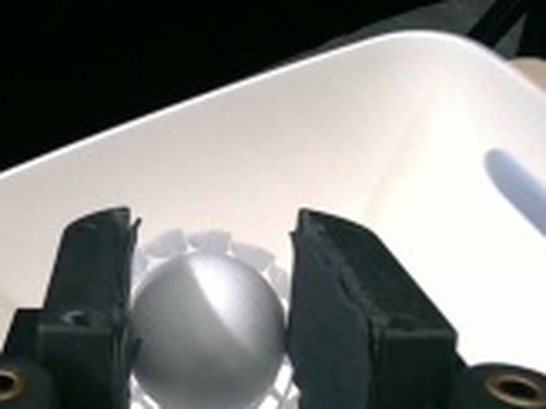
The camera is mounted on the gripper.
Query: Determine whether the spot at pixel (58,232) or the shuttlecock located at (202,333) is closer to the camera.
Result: the shuttlecock located at (202,333)
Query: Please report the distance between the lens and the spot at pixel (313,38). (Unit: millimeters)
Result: 1368 mm
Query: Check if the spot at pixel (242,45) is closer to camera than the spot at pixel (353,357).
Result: nope
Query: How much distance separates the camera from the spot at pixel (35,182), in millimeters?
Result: 292 mm
